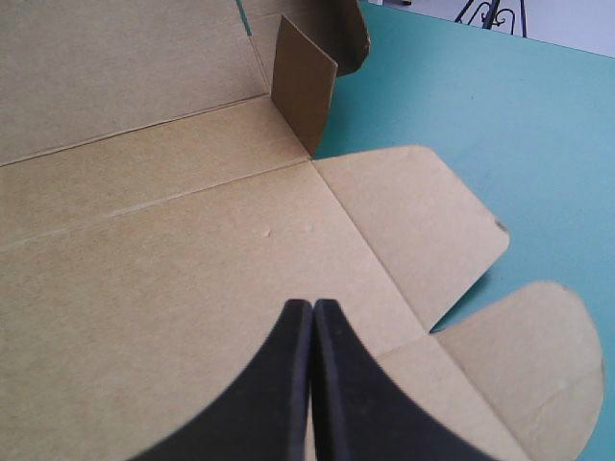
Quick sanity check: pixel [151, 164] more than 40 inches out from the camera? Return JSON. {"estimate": false}
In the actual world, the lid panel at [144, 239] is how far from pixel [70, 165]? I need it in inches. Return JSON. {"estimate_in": 4.6}
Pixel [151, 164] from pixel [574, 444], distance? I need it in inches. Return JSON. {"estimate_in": 14.4}
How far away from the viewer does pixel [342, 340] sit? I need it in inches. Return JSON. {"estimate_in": 3.8}
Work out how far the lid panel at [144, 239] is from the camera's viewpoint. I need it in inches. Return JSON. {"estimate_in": 14.1}
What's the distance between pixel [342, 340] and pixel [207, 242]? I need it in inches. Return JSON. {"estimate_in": 10.8}
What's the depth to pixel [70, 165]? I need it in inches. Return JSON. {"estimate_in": 16.3}
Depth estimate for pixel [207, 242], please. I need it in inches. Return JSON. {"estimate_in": 14.0}
